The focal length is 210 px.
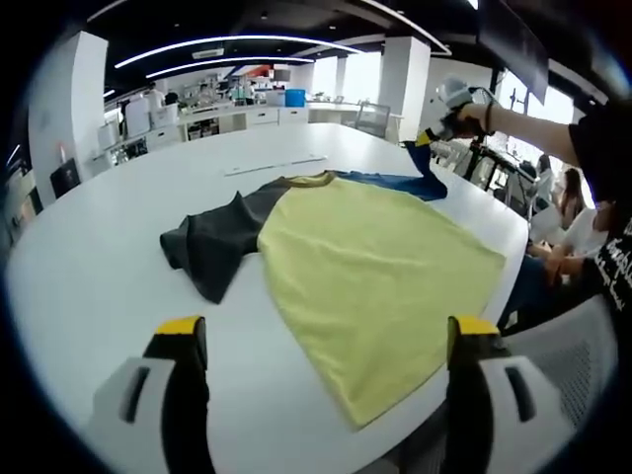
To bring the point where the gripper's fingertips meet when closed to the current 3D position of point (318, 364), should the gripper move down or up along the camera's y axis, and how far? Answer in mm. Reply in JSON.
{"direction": "down", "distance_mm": 71}

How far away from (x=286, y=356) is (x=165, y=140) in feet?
7.936

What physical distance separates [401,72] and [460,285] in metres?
4.711

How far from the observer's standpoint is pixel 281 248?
278mm

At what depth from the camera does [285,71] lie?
4.252 metres

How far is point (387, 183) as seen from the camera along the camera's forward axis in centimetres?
48.1

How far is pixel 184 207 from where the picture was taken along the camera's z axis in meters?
0.344

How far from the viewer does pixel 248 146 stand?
26.69 inches

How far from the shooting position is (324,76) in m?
5.487

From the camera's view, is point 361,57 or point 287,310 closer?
point 287,310

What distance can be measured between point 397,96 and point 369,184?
4.363 meters

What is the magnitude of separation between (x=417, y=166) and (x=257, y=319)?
46.7cm

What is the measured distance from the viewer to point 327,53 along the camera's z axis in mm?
5000

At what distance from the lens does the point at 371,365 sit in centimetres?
16.2

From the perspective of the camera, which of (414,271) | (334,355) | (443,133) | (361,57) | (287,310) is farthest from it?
(361,57)

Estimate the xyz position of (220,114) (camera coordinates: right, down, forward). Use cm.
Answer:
(-120.6, -136.4, 192.0)

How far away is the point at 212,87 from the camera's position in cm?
424.8

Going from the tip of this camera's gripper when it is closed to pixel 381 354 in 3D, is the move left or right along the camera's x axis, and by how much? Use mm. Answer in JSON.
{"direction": "right", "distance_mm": 58}

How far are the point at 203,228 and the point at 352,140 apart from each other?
735 millimetres

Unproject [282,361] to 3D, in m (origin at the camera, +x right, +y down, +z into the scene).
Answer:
(-0.038, 0.120, 0.162)

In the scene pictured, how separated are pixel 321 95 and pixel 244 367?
6235 millimetres

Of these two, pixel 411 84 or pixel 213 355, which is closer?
pixel 213 355

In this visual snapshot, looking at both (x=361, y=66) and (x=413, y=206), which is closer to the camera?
(x=413, y=206)

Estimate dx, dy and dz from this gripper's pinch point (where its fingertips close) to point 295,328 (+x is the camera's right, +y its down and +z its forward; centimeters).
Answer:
(-2.6, 4.6, 6.7)

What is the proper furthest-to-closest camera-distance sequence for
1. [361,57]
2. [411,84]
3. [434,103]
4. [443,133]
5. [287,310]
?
1. [361,57]
2. [434,103]
3. [411,84]
4. [443,133]
5. [287,310]

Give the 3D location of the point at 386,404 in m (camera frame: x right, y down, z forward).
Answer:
(0.055, 0.152, 0.131)

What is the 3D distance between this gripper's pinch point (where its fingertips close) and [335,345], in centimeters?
8.2
